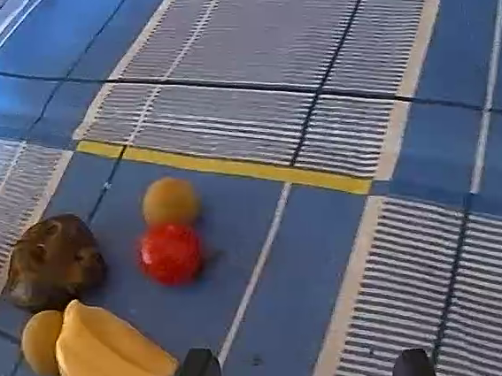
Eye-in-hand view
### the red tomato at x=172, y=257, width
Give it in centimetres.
3 centimetres

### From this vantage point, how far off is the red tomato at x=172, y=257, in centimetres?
21 centimetres

